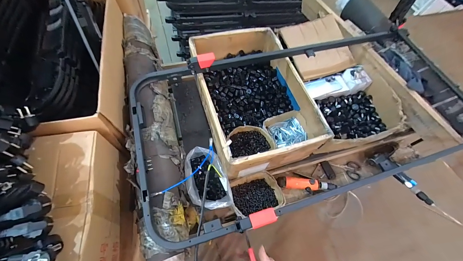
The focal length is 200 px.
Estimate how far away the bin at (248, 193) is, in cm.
66.6
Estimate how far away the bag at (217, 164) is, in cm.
63.2
